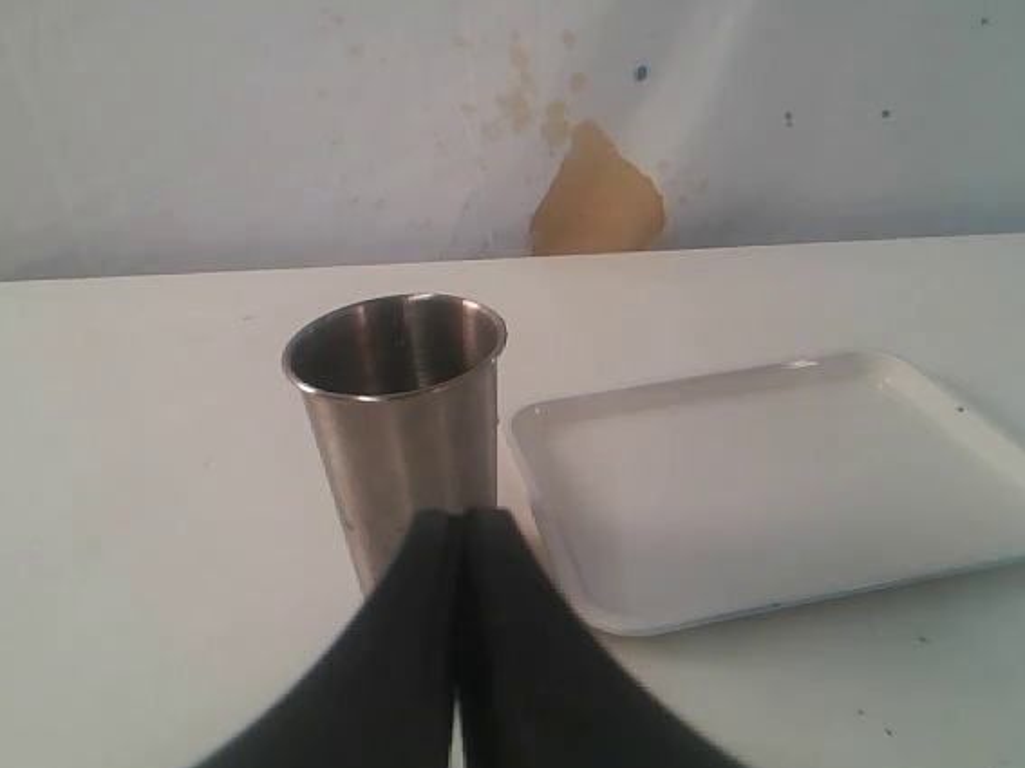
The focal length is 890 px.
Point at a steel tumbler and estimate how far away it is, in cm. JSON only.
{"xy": [393, 416], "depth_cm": 30.3}
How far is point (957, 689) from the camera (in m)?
0.317
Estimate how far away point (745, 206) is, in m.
0.716
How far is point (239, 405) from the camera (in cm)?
52.6
